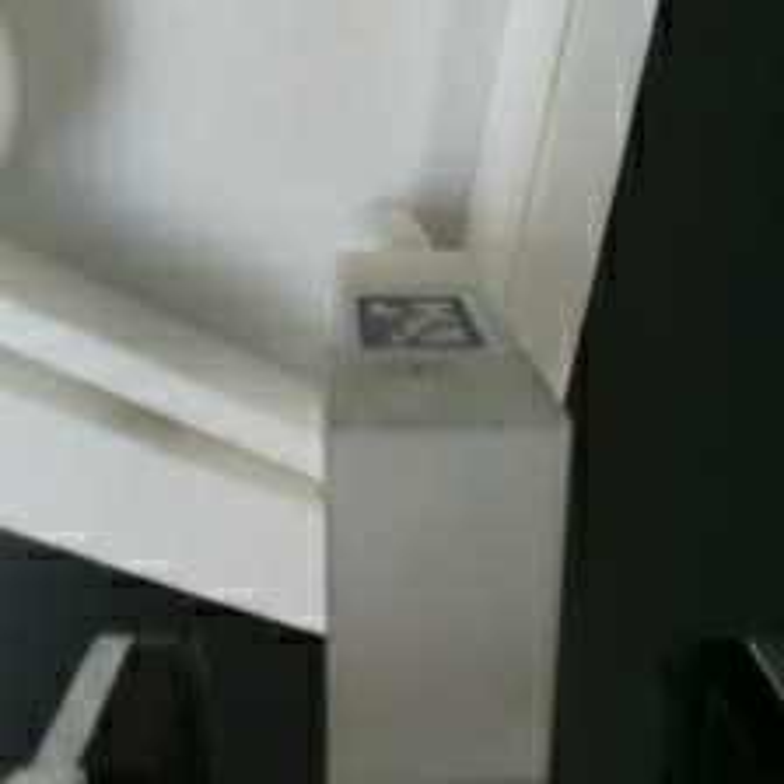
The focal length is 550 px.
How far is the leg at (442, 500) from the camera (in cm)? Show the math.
Real size ≈ 3.3 cm
Edges: (330, 500), (565, 500)
Size in pixels = 565 − 330 = 235 px
Distance = focal length × real size ÷ size in pixels = 550 × 3.3 ÷ 235 = 7.7 cm
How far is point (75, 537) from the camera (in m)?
0.13
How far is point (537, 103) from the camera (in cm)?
13.2
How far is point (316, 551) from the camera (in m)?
0.14
